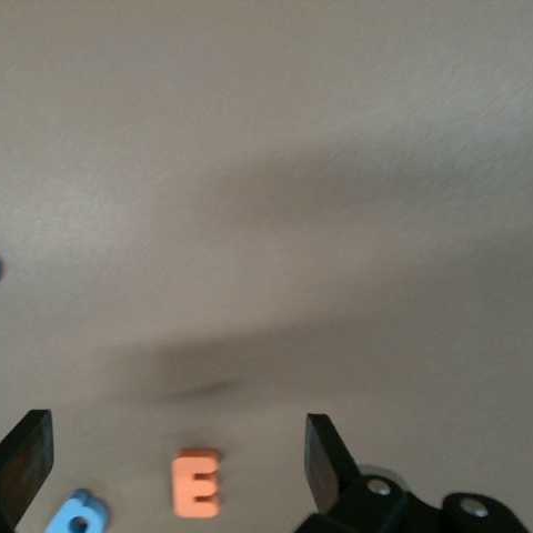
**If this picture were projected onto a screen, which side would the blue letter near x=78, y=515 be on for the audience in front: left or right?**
Left.

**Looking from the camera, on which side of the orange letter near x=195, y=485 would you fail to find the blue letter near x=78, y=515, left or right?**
Right.

